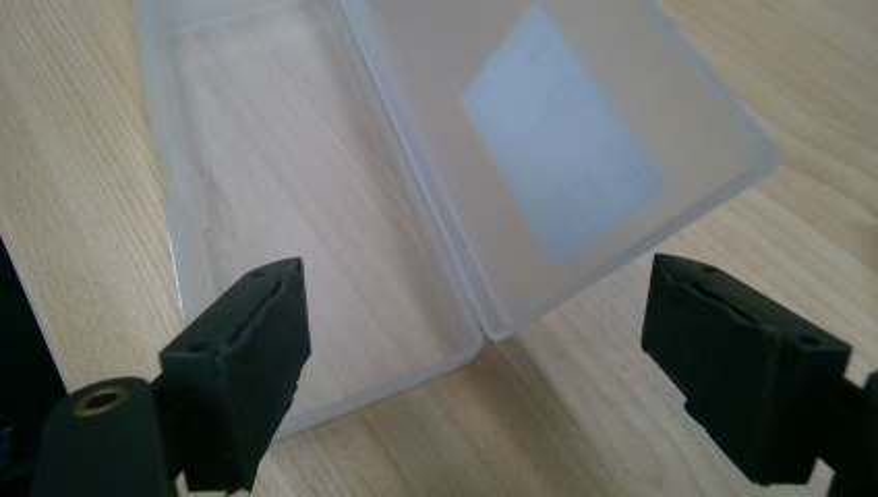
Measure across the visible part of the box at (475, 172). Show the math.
Real size ~ 21.0 cm
Endpoints: (169, 223), (754, 127)
Apparent size = sqrt((754 - 169)**2 + (223 - 127)**2) = 593 px
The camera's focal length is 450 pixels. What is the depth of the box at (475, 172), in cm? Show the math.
Distance from the camera = focal length * real size / apparent size = 450 * 21.0 / 593 = 15.9 cm
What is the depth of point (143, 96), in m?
0.171
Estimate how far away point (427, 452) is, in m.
0.121
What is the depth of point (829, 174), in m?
0.156
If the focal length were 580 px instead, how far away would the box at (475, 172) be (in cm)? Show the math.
Distance from the camera = focal length * real size / apparent size = 580 * 21.0 / 593 = 20.5 cm
